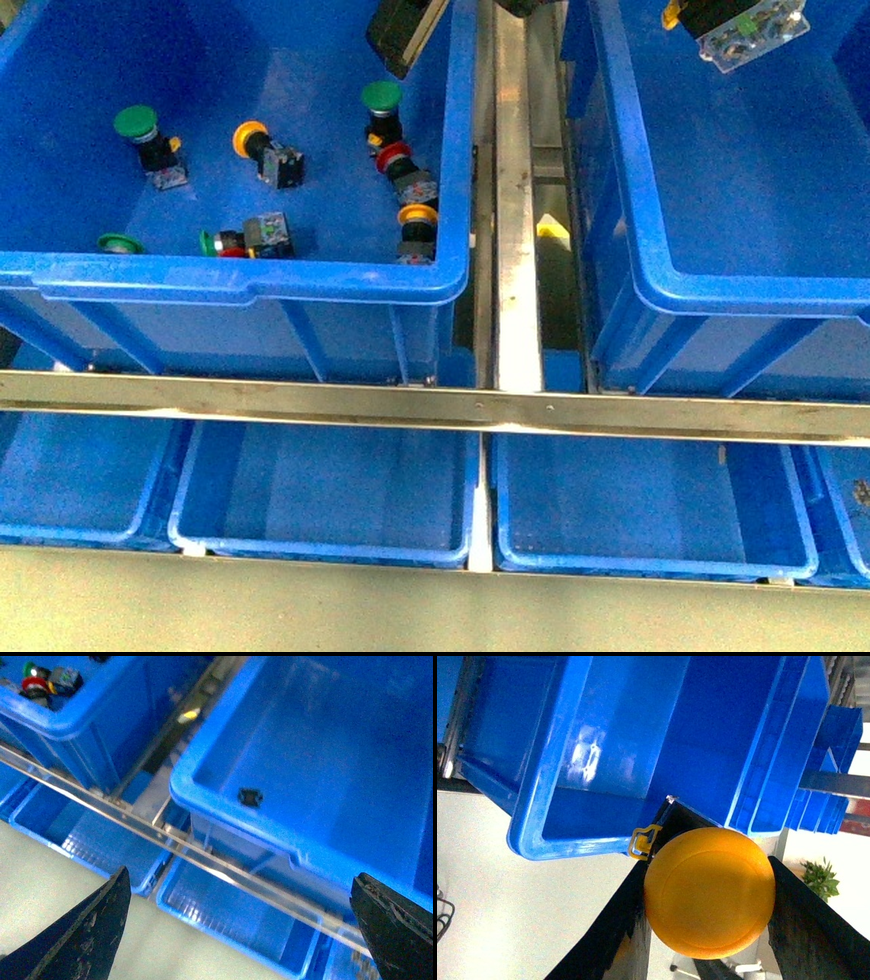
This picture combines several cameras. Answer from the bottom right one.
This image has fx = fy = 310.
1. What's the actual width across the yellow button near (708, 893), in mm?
33 mm
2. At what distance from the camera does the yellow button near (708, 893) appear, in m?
0.080 m
